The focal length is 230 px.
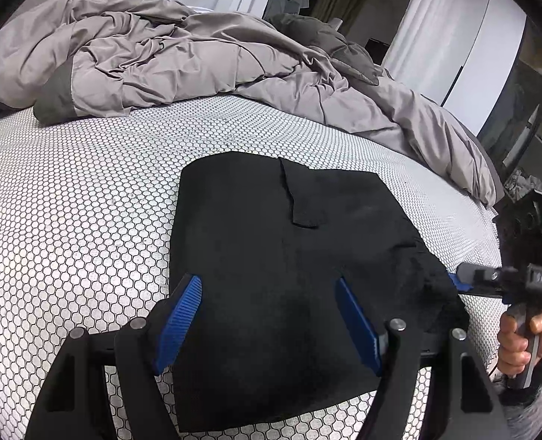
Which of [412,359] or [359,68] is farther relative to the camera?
[359,68]

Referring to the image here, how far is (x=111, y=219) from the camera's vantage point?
0.618 feet

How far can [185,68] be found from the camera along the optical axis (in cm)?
39.9

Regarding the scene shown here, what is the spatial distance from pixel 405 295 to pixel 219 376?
0.616 ft

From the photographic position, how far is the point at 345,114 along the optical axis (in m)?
0.503

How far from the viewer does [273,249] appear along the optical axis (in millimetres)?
191

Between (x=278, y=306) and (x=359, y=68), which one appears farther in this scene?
(x=359, y=68)

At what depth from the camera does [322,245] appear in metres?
0.212

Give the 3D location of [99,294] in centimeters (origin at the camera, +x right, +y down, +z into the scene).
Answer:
(-13.6, 5.9, 13.8)

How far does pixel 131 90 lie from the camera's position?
0.323 metres

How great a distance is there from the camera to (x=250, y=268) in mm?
173

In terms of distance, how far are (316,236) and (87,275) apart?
21.2cm

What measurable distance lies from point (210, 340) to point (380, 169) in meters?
0.456

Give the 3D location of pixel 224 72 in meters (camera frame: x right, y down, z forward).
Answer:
(-0.105, -0.338, 0.442)

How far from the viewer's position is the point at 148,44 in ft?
1.256

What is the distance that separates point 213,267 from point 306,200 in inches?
4.97

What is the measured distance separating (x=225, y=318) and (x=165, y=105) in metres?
0.420

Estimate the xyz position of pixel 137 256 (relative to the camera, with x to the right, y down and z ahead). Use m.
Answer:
(-0.114, 0.031, 0.173)

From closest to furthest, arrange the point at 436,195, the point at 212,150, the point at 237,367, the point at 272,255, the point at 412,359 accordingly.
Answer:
the point at 412,359 < the point at 237,367 < the point at 272,255 < the point at 212,150 < the point at 436,195

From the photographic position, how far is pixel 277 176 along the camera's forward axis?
0.258 m

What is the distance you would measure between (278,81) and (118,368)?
0.587m

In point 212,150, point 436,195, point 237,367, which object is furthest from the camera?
point 436,195
